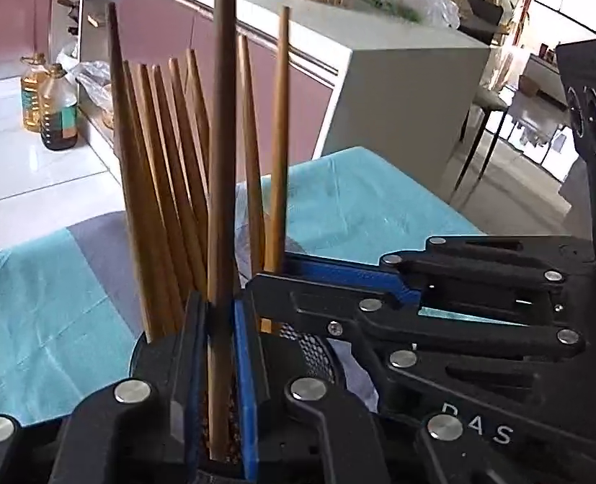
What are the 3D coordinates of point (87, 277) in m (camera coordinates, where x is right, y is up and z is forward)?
(-0.143, -0.027, 0.279)

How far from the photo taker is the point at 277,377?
0.085 meters

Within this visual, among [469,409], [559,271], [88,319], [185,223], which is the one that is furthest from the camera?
[88,319]

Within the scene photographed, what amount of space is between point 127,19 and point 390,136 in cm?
79.5

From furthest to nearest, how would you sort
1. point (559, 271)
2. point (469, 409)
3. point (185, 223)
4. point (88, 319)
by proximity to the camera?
point (88, 319)
point (185, 223)
point (559, 271)
point (469, 409)

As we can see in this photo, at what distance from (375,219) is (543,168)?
333.2 cm

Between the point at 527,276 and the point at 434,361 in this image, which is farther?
the point at 527,276

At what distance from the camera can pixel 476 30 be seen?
5.942 ft

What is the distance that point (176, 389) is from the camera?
77 millimetres

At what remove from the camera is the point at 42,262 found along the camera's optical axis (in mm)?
272

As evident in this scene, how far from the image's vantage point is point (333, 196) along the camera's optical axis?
437 millimetres

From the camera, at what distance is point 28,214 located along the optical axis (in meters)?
1.191

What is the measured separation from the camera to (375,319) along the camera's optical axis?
12.2 centimetres

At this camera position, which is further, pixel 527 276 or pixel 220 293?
pixel 527 276

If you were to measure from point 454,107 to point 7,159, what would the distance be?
4.874ft

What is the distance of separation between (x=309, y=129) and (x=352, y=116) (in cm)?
7.5

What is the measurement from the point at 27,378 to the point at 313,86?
600 mm

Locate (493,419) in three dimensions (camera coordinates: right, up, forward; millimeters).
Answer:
(45, -40, 88)

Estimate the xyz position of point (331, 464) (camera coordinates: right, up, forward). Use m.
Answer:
(0.006, -0.034, 0.061)

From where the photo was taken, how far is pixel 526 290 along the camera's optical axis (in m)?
0.131

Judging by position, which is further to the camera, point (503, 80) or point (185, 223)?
point (503, 80)

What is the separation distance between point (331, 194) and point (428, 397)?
351 millimetres

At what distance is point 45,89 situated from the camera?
1368 mm
